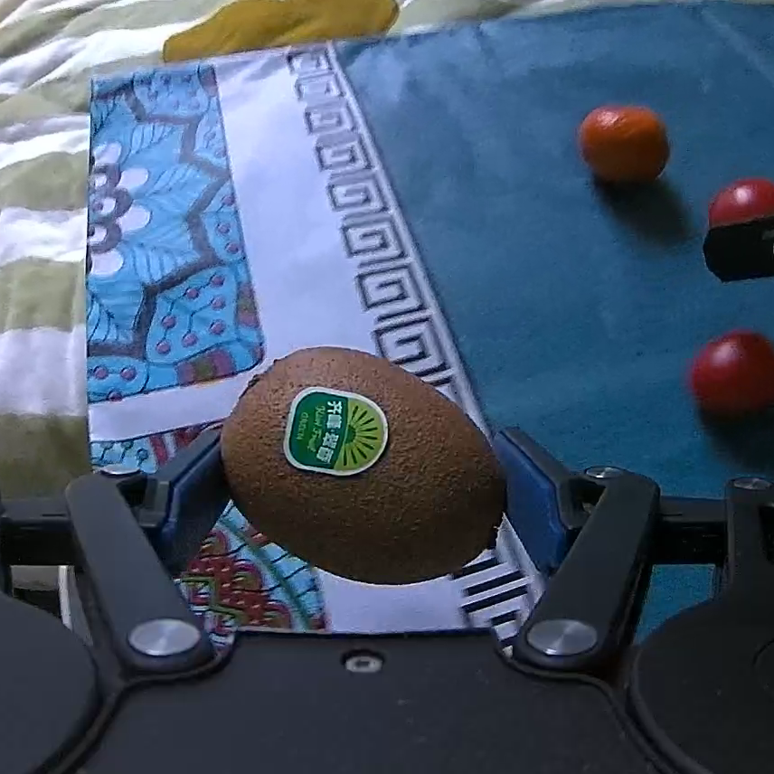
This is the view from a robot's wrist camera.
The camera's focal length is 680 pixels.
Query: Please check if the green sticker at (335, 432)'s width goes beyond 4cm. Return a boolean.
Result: false
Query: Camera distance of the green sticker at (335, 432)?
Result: ~12.4cm
